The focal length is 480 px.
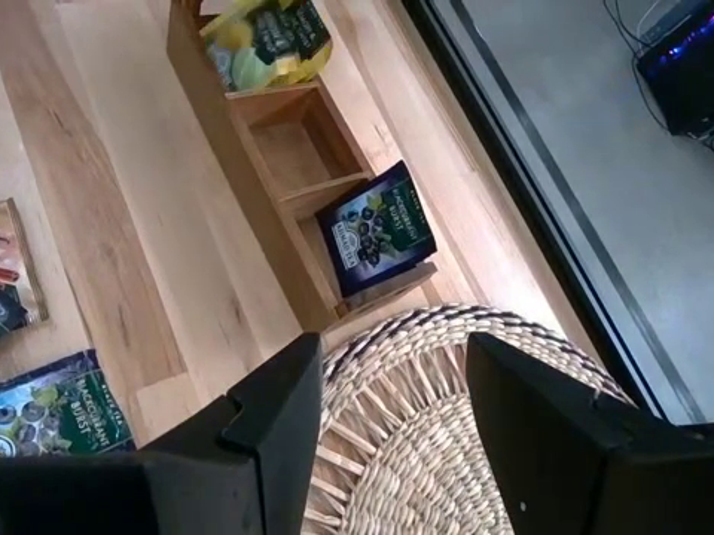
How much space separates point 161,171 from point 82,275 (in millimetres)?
86

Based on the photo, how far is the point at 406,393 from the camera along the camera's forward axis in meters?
0.327

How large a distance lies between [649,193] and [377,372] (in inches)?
86.43

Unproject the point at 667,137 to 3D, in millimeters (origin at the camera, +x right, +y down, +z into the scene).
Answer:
(1502, -631, 2311)

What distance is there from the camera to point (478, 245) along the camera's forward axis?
0.410 metres

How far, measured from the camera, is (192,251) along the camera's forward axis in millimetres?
309

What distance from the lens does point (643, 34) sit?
259.1 centimetres

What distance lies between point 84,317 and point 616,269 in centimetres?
192.2

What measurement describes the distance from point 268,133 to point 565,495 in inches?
13.06

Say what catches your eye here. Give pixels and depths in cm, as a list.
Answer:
- yellow-green tea sachet (262,37): 33.6 cm

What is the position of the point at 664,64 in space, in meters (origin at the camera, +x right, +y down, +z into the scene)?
(1.509, -0.998, 2.341)

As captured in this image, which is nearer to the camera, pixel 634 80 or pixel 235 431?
pixel 235 431

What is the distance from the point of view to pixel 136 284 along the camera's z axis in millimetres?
287

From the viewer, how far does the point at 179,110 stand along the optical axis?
344mm

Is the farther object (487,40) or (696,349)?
(487,40)

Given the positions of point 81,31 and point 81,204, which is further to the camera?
point 81,31

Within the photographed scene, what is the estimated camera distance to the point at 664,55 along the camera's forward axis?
7.674 ft

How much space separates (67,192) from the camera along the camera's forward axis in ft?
0.955
